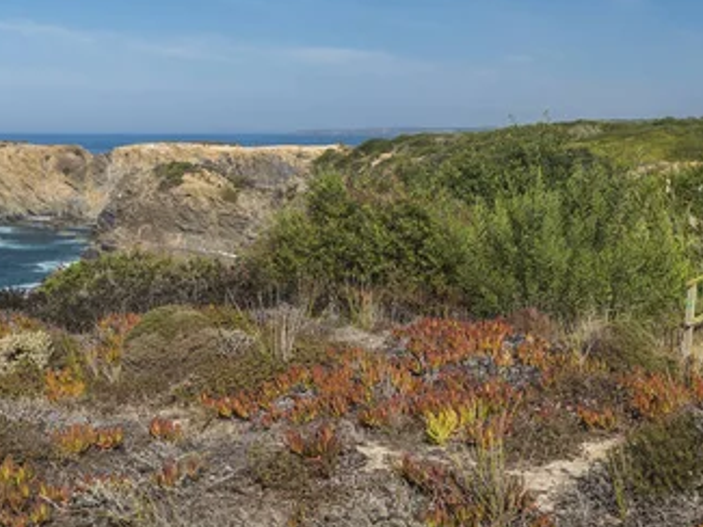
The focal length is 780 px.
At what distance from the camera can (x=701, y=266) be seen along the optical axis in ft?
51.8

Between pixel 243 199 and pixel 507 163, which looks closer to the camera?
pixel 507 163

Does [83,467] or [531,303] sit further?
[531,303]

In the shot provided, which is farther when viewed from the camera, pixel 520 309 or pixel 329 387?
pixel 520 309

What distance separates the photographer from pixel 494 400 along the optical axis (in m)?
7.16

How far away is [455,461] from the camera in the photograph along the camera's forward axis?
19.6 ft

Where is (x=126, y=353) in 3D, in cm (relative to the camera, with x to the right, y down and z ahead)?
(-297, 118, 1007)

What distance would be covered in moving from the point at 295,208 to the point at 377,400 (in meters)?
8.55

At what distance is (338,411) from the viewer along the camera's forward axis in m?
7.39

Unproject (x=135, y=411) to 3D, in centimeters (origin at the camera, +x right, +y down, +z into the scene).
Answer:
(-236, 162, 830)

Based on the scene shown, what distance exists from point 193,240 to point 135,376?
3163cm

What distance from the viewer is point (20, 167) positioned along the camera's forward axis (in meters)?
69.4

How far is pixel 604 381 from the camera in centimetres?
773

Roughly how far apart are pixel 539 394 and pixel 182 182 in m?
37.0

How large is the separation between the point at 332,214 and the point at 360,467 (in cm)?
883

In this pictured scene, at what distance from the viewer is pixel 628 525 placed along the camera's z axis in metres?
4.95

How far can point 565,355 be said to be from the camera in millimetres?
8477

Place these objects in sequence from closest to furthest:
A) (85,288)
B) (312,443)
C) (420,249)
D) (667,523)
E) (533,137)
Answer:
(667,523)
(312,443)
(420,249)
(85,288)
(533,137)

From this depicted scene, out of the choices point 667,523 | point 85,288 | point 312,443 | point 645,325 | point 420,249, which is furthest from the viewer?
point 85,288

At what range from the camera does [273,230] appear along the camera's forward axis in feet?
50.3

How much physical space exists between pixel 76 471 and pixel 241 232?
33.7 meters

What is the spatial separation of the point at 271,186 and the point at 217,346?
37.9 m

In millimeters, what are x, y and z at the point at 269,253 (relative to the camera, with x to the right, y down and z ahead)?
(-1608, -183, 15095)
